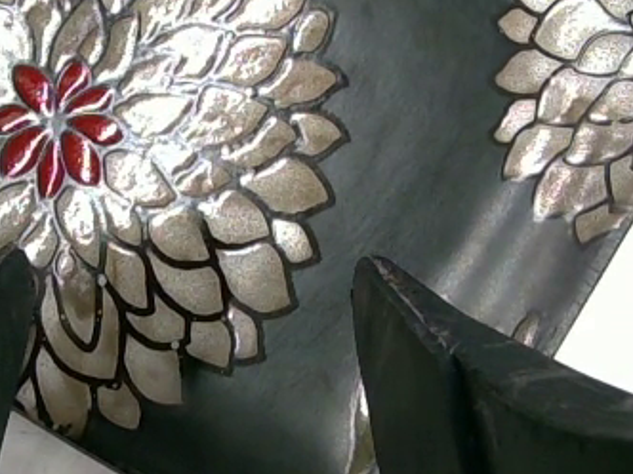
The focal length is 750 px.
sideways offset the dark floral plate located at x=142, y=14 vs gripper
Left by 0.011 meters.
